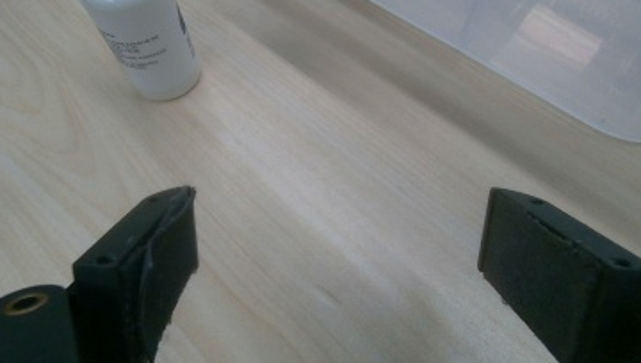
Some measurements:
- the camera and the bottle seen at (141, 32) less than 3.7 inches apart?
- no
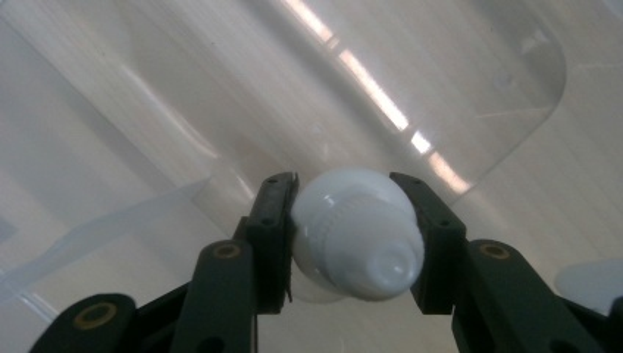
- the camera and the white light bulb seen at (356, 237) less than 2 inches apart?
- no
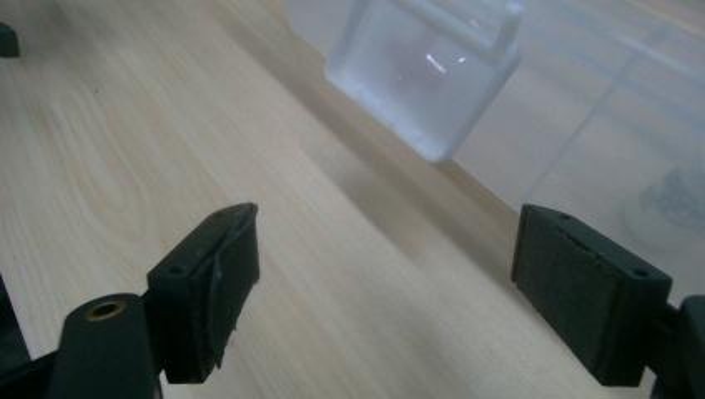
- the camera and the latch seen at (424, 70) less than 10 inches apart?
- yes
